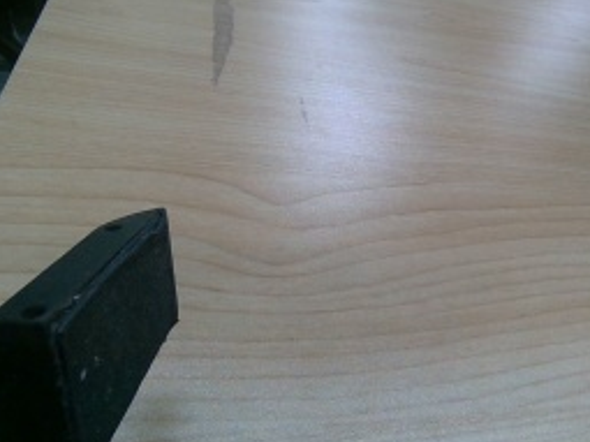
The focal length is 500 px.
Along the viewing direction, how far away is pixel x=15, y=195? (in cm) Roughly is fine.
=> That's 15 cm.
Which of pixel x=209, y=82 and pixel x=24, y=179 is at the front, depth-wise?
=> Pixel x=24, y=179 is in front.
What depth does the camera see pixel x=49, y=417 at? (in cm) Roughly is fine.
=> About 7 cm from the camera.
